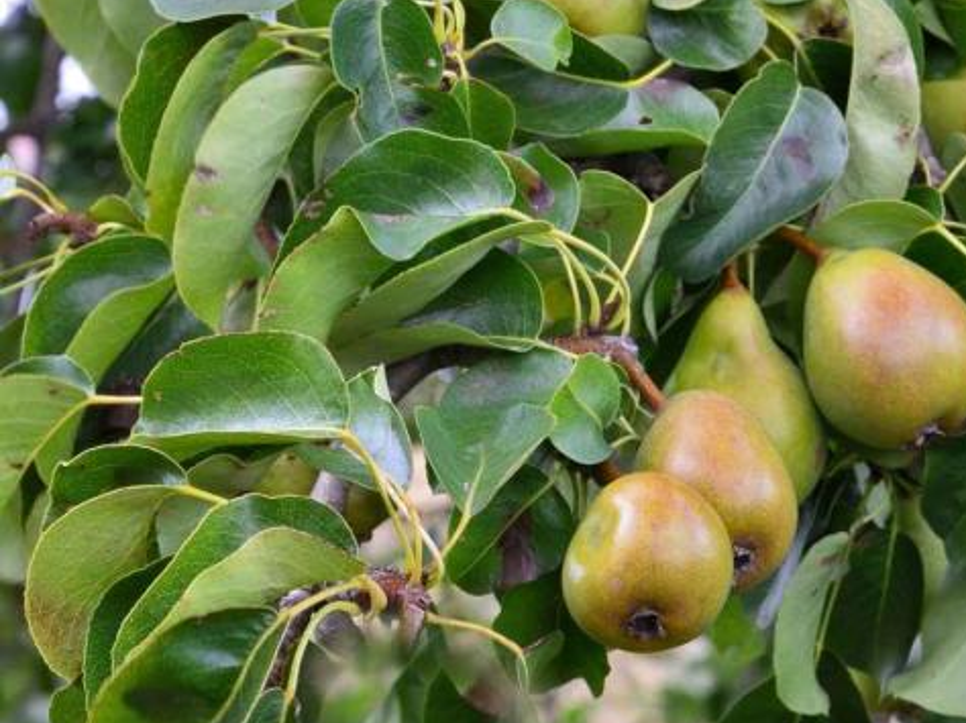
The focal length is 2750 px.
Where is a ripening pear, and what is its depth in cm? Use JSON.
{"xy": [755, 379], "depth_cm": 96.3}
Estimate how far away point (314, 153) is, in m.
0.993
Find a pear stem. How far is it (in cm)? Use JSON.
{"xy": [620, 359], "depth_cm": 93.3}
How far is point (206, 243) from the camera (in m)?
0.947
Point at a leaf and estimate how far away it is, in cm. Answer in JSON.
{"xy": [237, 182], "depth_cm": 94.8}
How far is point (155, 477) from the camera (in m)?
0.881
